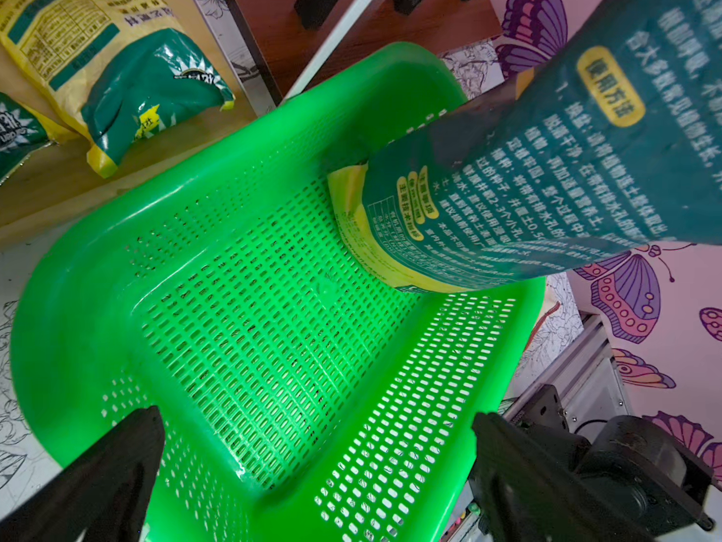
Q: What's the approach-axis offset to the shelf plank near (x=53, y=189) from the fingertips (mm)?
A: About 126 mm
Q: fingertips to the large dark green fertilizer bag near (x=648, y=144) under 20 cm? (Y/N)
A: Y
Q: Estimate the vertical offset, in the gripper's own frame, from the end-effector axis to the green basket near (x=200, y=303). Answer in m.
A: Down: 0.066 m
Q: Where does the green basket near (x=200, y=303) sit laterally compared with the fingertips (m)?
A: Left: 0.090 m
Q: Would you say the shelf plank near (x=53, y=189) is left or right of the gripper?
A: Left
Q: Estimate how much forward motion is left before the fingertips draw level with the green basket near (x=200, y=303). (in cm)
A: About 14.5 cm
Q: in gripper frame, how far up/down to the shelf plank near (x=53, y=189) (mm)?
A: Up: 26 mm
